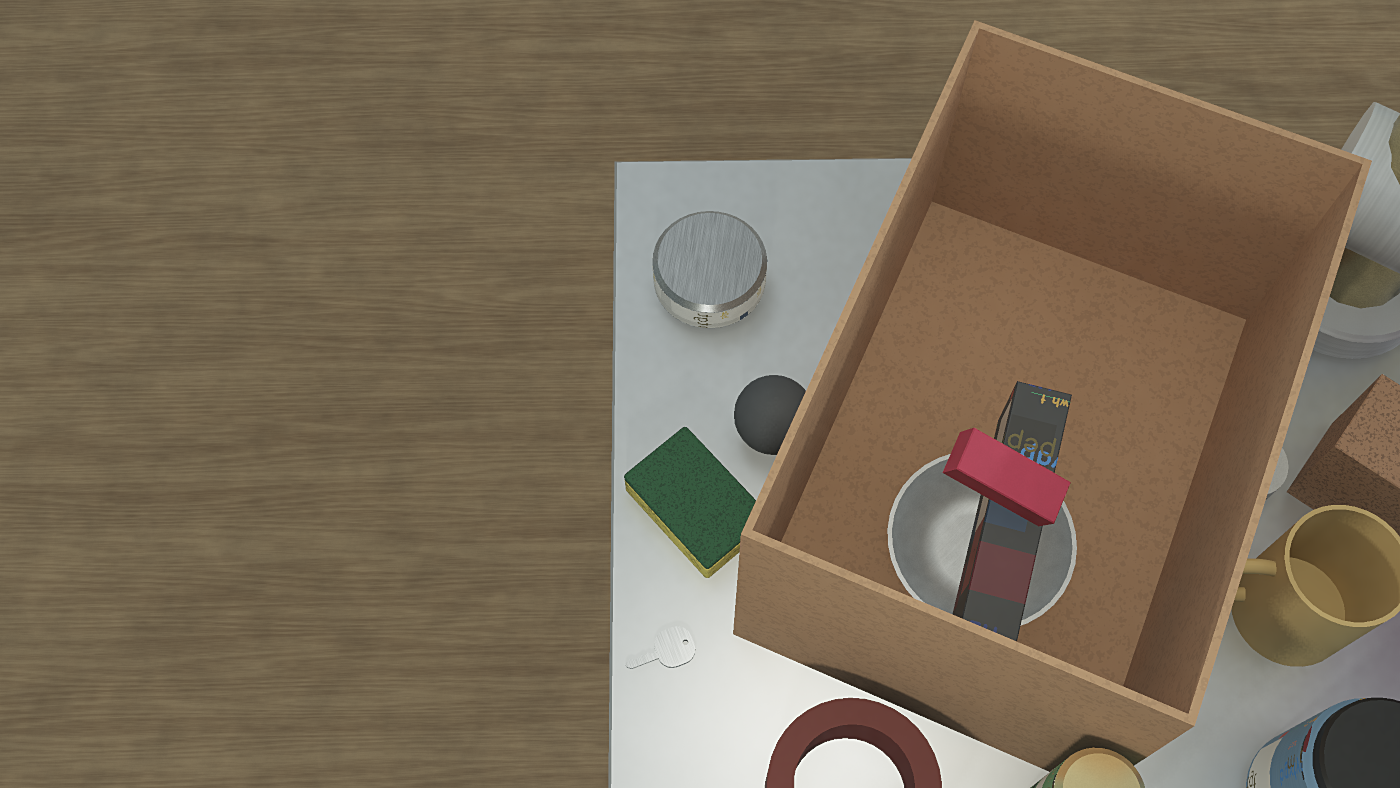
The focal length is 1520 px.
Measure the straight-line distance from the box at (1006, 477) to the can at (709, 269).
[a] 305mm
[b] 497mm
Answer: [a]
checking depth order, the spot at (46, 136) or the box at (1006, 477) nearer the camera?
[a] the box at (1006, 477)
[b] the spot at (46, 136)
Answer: [a]
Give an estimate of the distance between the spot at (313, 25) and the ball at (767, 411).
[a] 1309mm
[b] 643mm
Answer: [a]
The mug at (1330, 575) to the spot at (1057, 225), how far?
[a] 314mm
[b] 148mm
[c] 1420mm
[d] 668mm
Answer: [a]
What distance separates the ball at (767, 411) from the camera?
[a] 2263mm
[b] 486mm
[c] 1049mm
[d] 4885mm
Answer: [c]
